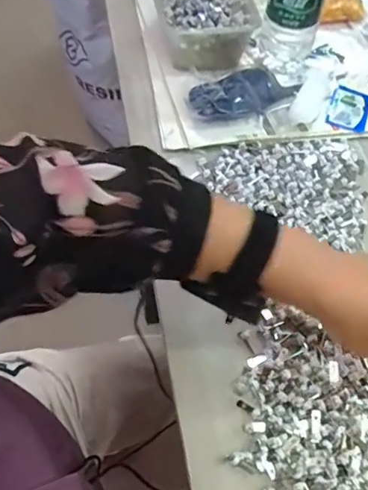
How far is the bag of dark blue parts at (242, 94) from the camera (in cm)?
55.6
